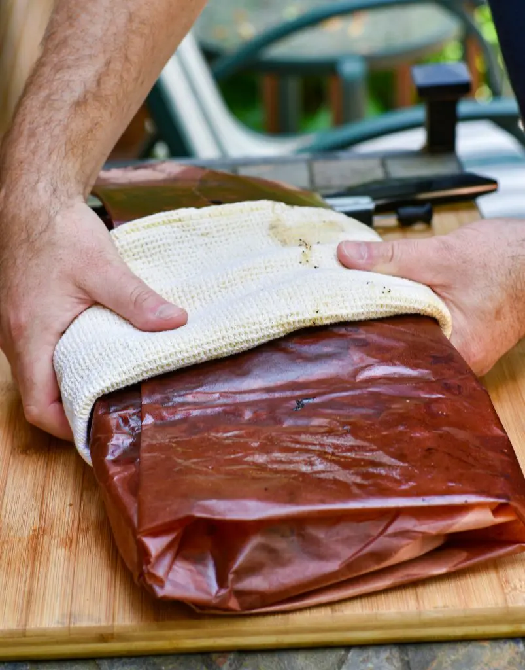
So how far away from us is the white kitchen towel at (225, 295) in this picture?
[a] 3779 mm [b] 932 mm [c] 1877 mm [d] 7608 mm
b
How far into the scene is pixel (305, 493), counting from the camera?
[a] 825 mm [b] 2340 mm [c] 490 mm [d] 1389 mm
a
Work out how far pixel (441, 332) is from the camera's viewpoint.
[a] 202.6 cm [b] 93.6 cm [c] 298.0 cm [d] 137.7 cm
b
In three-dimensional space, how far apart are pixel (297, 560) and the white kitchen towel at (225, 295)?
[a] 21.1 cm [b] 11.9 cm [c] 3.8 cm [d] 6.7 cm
a
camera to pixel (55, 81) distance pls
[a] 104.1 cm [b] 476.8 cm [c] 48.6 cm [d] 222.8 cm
a
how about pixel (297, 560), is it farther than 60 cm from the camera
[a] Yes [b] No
a
